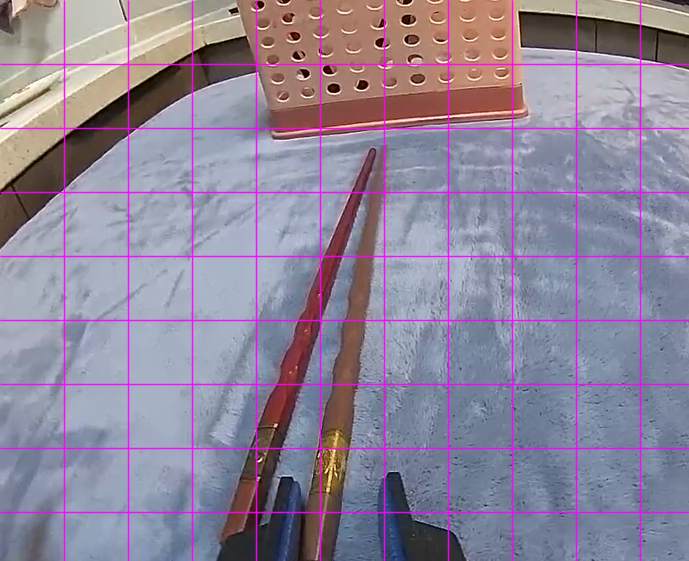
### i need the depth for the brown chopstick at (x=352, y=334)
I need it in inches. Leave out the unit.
6.5

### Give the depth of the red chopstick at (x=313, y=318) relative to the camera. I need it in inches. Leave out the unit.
6.8

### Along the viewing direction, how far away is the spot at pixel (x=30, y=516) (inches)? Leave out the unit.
5.0

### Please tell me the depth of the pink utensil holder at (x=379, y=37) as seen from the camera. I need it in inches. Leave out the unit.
11.3

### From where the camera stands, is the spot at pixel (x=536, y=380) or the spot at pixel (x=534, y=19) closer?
spot at pixel (x=536, y=380)

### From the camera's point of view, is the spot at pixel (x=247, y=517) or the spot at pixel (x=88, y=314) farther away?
spot at pixel (x=88, y=314)

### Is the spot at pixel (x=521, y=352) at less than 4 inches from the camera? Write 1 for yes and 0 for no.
0

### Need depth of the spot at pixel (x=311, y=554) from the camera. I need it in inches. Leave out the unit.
4.1

